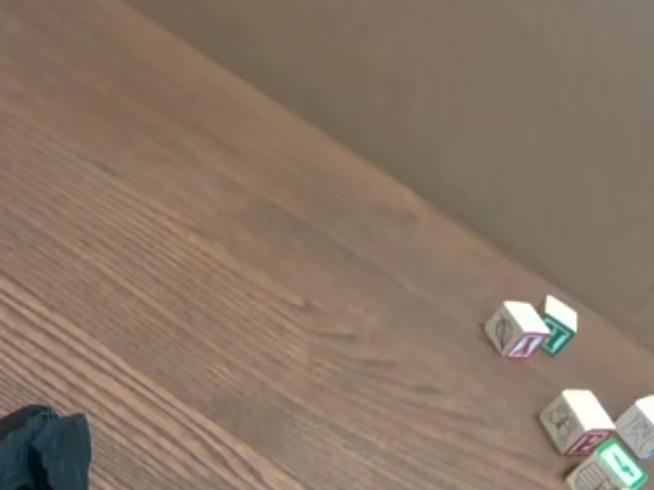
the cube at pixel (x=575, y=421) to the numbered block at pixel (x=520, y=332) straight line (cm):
7.7
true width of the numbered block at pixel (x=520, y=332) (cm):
3.7
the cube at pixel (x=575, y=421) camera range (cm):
41.2
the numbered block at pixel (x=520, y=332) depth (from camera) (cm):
46.7
